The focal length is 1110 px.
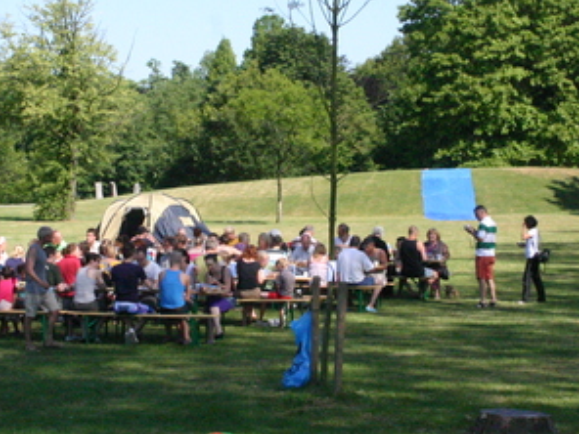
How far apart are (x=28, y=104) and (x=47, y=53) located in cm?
263

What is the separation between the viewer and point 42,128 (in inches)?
1923

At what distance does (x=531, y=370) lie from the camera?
1112 centimetres

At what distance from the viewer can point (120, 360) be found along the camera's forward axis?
12296mm

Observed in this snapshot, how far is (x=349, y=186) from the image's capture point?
54.9 metres

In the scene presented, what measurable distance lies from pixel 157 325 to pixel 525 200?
36.5 m

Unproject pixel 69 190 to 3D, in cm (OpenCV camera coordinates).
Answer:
(-974, -117, 4892)

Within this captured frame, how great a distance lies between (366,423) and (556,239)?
84.2 feet

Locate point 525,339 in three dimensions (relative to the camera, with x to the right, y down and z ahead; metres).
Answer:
(2.80, 1.45, 13.34)

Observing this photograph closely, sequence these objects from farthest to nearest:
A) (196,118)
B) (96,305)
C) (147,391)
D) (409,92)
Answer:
(196,118) > (409,92) > (96,305) > (147,391)

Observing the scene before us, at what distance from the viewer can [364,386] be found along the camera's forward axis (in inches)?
404

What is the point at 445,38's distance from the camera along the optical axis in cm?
5681

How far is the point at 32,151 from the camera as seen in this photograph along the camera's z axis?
52059 millimetres

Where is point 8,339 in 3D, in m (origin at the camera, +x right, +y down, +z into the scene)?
(-3.65, 1.59, 14.45)

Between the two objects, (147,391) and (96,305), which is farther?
(96,305)

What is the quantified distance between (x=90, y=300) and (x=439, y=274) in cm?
665

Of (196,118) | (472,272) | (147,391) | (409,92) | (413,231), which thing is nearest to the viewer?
(147,391)

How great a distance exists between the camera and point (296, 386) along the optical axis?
10.1m

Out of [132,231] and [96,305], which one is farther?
[132,231]

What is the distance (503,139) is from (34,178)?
24.1 metres

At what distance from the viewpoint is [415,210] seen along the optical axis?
5001 cm

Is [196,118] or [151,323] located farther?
[196,118]

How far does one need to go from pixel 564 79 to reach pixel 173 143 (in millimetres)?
29279
